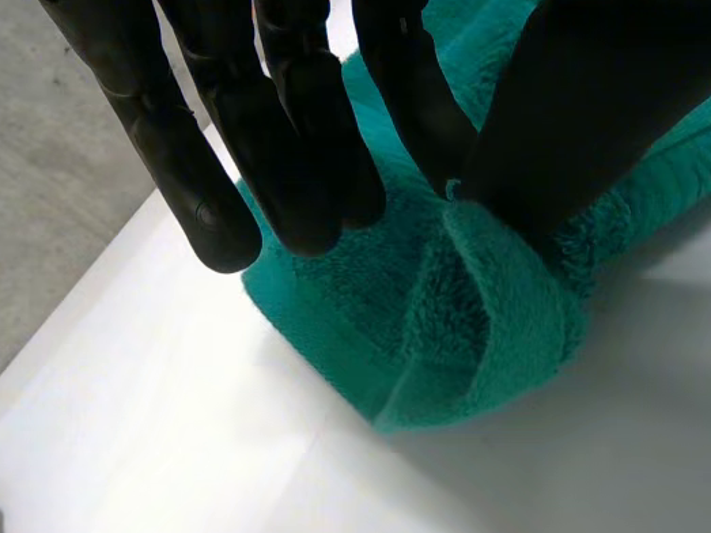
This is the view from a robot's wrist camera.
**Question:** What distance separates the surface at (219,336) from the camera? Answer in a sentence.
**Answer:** From the viewpoint of this photo, the surface at (219,336) is 255 mm away.

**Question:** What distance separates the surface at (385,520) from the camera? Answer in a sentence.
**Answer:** From the viewpoint of this photo, the surface at (385,520) is 134 mm away.

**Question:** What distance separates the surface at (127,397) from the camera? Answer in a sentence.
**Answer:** From the viewpoint of this photo, the surface at (127,397) is 280 mm away.

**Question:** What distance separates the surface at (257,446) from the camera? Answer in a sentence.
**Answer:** From the viewpoint of this photo, the surface at (257,446) is 184 mm away.

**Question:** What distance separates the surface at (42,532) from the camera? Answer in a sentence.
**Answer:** From the viewpoint of this photo, the surface at (42,532) is 248 mm away.

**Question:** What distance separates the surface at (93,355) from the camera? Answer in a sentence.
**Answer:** From the viewpoint of this photo, the surface at (93,355) is 367 mm away.

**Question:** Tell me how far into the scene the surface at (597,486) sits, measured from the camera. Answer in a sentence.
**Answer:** In camera coordinates, the surface at (597,486) has a depth of 111 mm.

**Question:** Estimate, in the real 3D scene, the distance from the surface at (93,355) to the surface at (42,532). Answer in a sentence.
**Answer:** In the real scene, the surface at (93,355) and the surface at (42,532) are separated by 138 mm, point to point.

